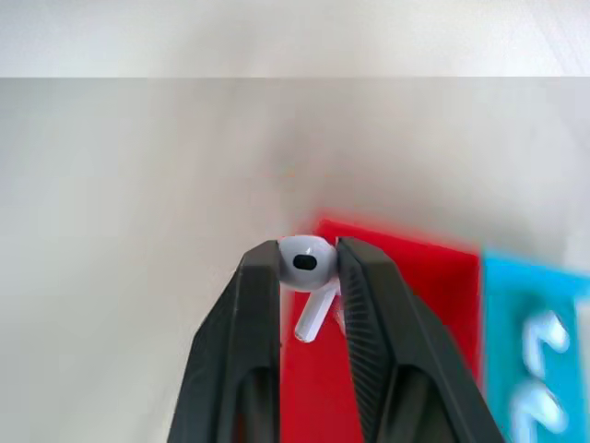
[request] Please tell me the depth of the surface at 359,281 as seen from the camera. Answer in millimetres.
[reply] Approx. 77 millimetres.
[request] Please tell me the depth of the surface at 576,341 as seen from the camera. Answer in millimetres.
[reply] Approx. 176 millimetres.
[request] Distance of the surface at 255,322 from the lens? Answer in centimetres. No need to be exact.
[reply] Approx. 7 centimetres.
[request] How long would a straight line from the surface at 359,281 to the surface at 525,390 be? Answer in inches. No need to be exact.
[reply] Approx. 5 inches.
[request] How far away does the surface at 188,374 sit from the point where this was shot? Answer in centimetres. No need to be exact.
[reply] Approx. 6 centimetres.
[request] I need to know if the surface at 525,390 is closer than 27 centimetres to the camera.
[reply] Yes.
